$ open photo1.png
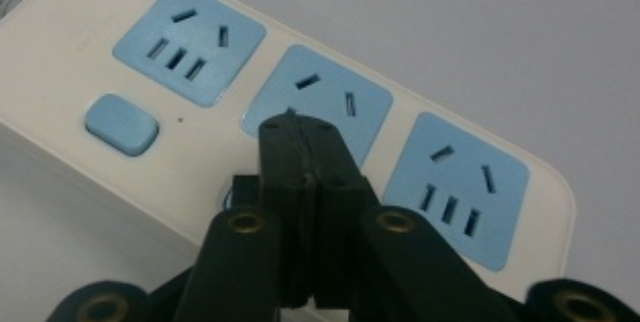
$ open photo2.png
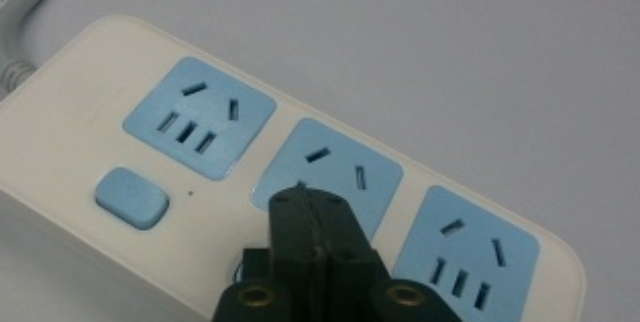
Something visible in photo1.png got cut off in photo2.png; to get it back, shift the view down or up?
Down.

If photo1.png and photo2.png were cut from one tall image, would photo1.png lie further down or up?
Down.

